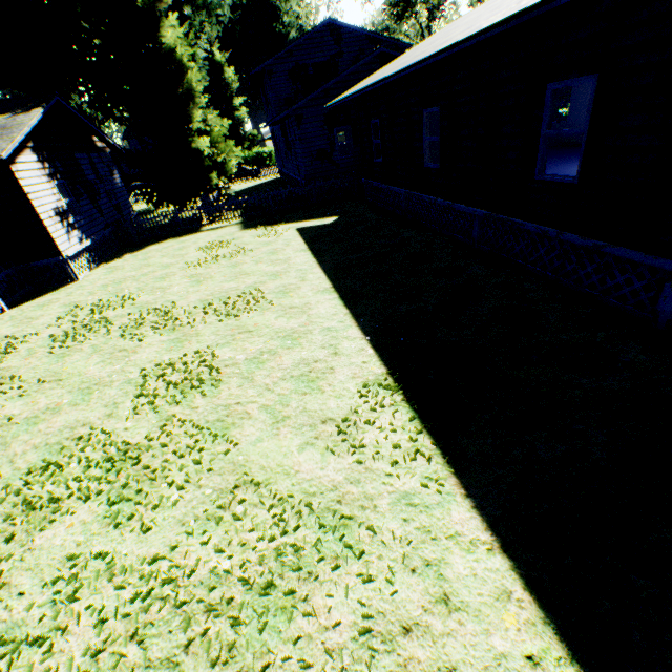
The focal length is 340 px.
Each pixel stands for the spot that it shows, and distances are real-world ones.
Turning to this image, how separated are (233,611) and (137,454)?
9.18ft

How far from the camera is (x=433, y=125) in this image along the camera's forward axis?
1698cm

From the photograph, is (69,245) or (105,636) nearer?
(105,636)

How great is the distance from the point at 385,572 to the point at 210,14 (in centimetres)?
3781

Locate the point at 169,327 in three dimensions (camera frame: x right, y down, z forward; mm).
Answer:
(-4156, -223, 8391)

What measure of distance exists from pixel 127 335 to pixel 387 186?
37.5ft

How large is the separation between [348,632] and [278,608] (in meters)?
0.65

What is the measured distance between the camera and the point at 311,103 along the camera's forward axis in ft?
60.0

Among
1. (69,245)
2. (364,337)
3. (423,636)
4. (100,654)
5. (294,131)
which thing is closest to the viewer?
(423,636)

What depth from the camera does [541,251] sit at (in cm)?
737

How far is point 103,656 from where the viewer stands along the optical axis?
2887 mm

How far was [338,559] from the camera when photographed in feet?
10.6

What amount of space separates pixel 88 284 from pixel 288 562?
13885 mm

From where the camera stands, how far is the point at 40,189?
12.6 m

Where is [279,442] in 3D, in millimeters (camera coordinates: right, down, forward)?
(-771, 1462, 4609)

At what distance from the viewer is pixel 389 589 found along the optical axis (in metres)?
2.97

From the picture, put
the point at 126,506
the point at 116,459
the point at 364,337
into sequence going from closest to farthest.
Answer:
the point at 126,506
the point at 116,459
the point at 364,337

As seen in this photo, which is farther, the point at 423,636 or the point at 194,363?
the point at 194,363

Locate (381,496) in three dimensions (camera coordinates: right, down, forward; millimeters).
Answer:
(505, 1770, 3715)

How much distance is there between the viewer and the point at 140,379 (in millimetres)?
6543

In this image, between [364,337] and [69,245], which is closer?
[364,337]

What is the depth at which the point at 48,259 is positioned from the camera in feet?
41.9

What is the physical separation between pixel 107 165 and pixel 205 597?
23282 mm
